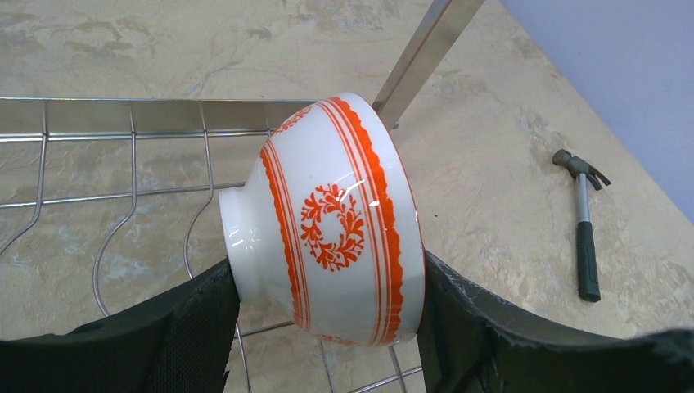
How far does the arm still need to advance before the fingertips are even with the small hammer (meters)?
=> About 0.201m.
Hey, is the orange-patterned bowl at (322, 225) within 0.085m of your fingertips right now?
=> Yes.
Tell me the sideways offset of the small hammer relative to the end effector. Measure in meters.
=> Right 0.262m.
